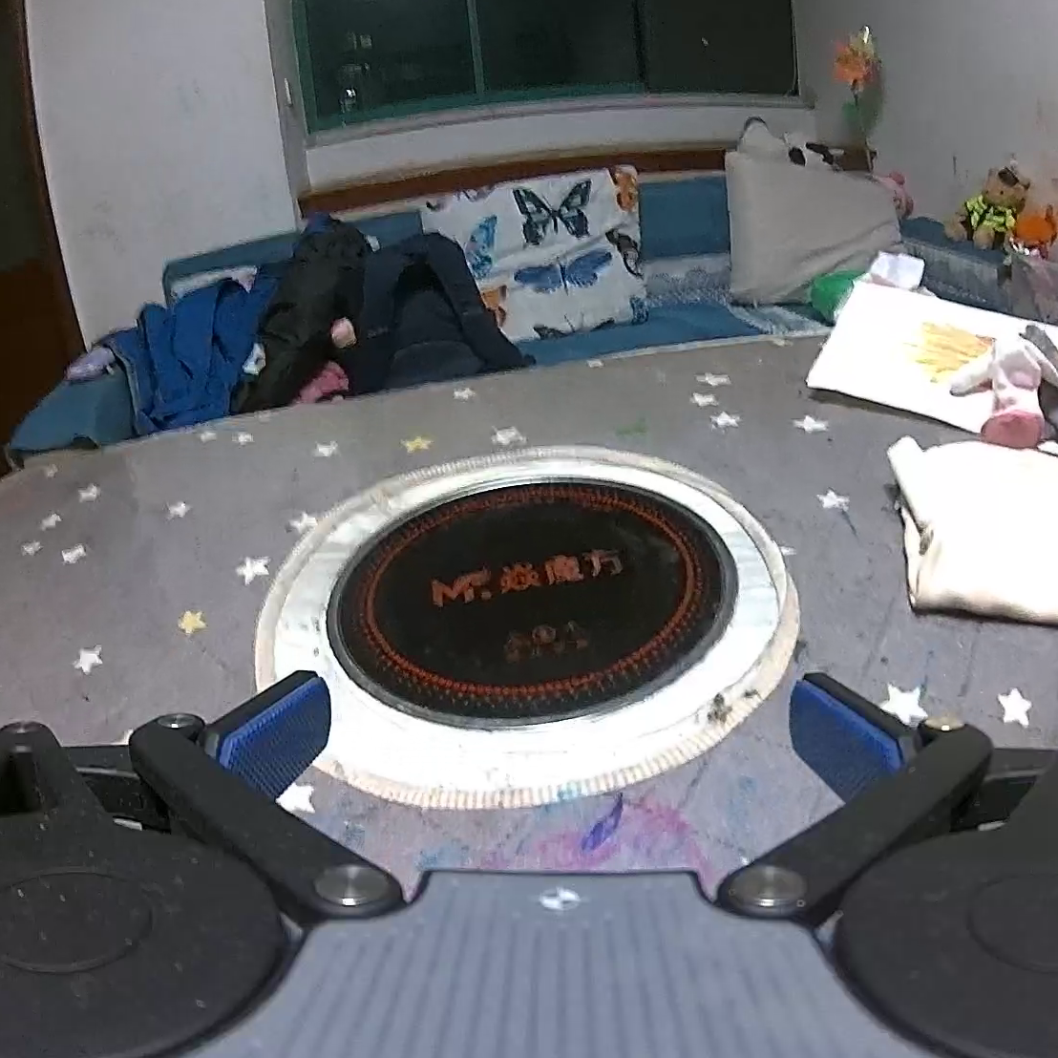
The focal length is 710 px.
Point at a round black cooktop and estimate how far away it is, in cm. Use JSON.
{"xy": [524, 602], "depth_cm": 39.2}
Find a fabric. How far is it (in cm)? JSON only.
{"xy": [1028, 537], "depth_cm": 34.8}
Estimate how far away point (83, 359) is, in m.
1.37
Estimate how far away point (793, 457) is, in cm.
50.0
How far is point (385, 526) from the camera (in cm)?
47.4
